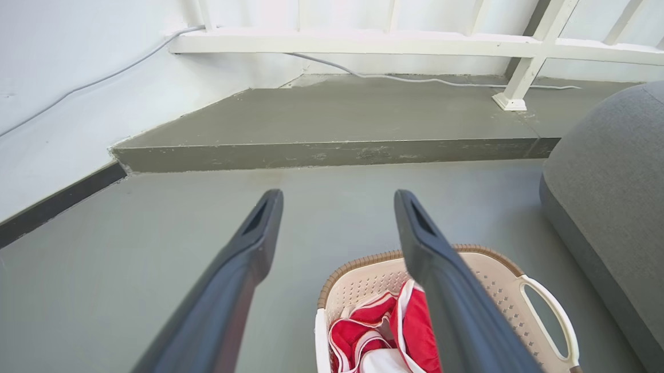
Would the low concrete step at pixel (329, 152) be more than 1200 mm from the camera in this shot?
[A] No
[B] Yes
[A]

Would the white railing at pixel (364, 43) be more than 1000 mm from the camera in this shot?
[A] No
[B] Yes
[A]

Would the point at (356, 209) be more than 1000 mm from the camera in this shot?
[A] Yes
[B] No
[B]

